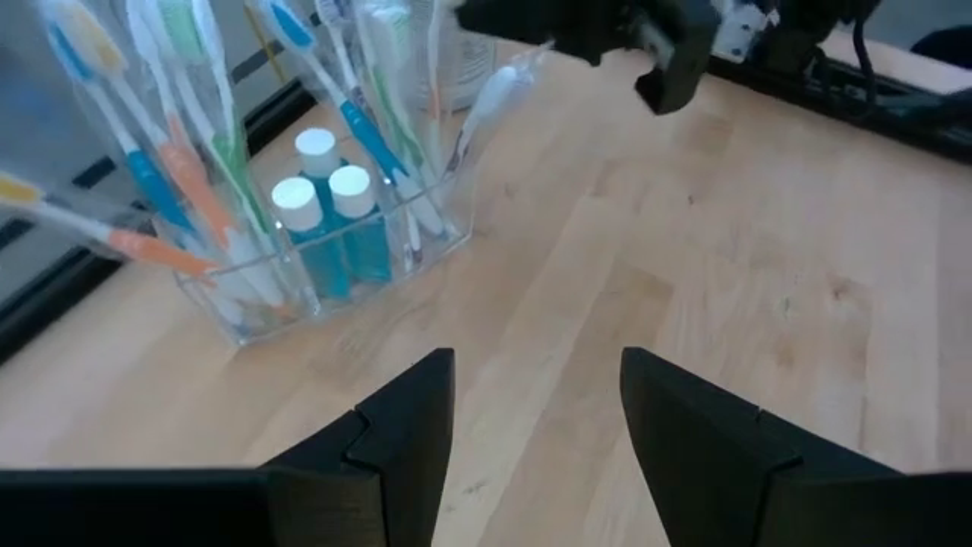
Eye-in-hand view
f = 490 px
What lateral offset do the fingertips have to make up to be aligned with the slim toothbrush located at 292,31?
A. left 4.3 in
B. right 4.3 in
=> A
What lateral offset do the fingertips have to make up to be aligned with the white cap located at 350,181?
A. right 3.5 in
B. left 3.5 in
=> B
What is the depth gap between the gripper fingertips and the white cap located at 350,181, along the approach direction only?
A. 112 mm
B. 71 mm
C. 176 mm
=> C
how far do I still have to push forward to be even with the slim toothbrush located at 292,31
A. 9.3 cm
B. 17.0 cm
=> B
